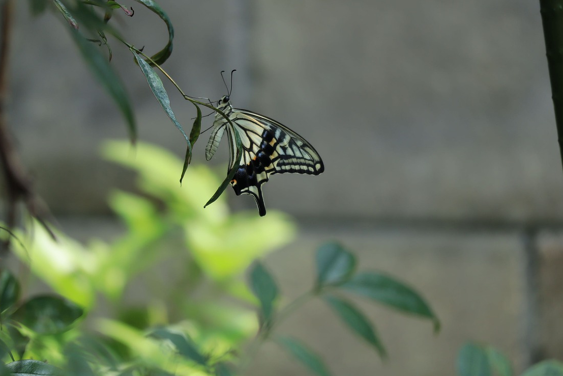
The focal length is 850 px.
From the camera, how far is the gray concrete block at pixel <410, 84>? ~59.2 cm
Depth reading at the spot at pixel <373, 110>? ~59.6 cm
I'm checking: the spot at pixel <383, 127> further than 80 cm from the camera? no
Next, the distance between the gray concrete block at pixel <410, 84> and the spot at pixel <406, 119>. ~2.5 cm
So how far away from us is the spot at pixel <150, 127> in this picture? ~59.5 cm
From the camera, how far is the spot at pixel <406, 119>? ~59.7 cm
